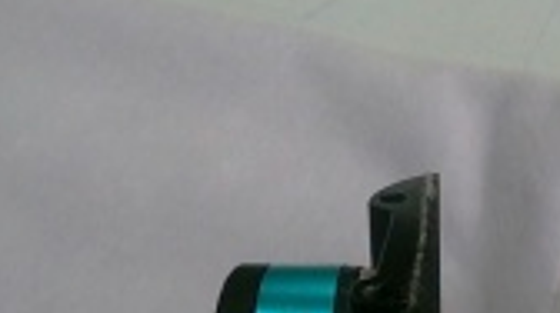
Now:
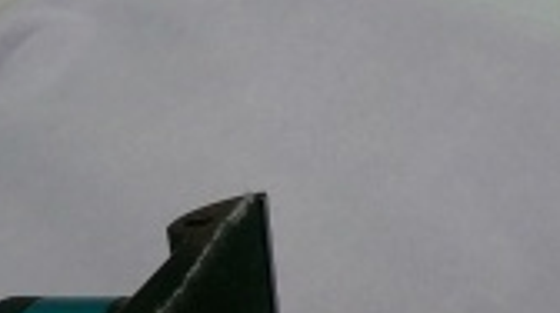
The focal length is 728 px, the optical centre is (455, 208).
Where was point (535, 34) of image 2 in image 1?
[145, 34]
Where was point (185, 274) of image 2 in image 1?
on the gripper
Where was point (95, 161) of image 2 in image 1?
out of view
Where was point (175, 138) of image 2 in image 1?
out of view
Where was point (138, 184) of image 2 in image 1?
out of view
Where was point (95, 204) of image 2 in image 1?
out of view
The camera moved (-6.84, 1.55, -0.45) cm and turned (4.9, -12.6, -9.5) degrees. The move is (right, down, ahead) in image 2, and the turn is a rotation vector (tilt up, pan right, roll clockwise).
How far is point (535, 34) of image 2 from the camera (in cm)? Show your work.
Match in image 1: (145, 34)
Lens distortion: small
Corrected for the turn = (145, 34) rotated by (-4.9, 12.6, 9.5) degrees = (348, 75)
Shift in x = 348 − 535 = -187 px
Pixels from centre = 348 − 455 = -107 px
Depth = (focal length × move right − pixels from centre × move ahead) ÷ shift = (728 × (-6.84) − (-107) × (-0.45)) ÷ (-187) = (-4979.52 − 48.15) ÷ (-187) = -5027.67 ÷ (-187) = 26.9 cm
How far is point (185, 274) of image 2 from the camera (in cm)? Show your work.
Match in image 1: it moves with the camera, so can't triangulate
Depth by eye ≈ 7.9 cm
